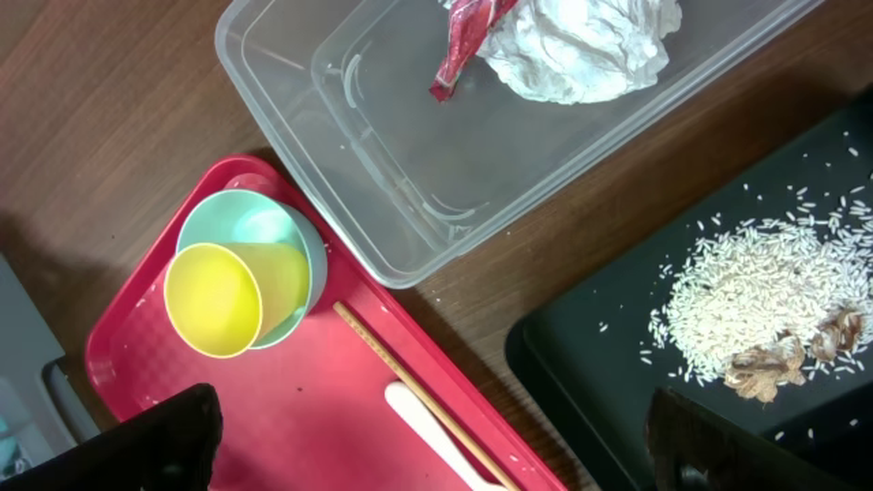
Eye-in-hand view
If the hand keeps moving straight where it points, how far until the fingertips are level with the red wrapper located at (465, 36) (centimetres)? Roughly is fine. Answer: I'd say 24 centimetres.
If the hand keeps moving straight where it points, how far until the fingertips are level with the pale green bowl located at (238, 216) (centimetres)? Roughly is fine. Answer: I'd say 25 centimetres.
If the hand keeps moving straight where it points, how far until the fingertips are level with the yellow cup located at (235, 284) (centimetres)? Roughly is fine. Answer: I'd say 20 centimetres.
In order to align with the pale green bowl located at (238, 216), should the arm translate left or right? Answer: Left, no doubt.
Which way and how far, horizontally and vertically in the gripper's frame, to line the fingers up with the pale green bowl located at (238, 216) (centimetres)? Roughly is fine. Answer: Move 16 centimetres to the left and 5 centimetres down.
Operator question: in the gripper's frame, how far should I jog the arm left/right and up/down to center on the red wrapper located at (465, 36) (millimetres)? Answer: The in-plane displacement from the gripper axis to the red wrapper located at (465, 36) amounts to 20 millimetres to the right and 75 millimetres up.
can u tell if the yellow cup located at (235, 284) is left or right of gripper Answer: Left!
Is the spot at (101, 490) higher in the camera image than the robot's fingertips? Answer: No.
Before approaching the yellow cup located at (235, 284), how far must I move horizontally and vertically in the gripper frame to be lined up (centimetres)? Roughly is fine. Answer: The alignment correction needed for the yellow cup located at (235, 284) in the gripper's frame is 14 centimetres to the left and 8 centimetres down.
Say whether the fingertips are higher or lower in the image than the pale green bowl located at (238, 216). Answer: The fingertips are lower in the image.
